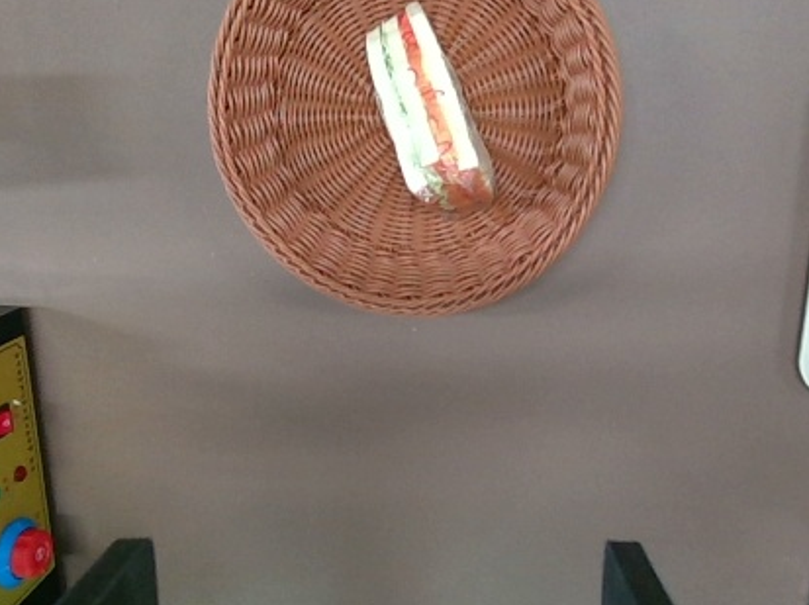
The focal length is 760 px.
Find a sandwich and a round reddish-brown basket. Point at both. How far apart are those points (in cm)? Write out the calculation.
Sandwich: at (426, 108), depth ≈ 49.1 cm
Round reddish-brown basket: at (281, 83), depth ≈ 57.6 cm
Gap across the image ≈ 12.0 cm
Depth gap = 57.6 − 49.1 = 8.5 cm
Distance = √(gap across the image² + depth gap²) = √(12.0² + 8.5²) = 14.7 cm
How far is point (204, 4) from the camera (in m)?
0.578
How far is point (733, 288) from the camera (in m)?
0.599
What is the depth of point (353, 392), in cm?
65.1
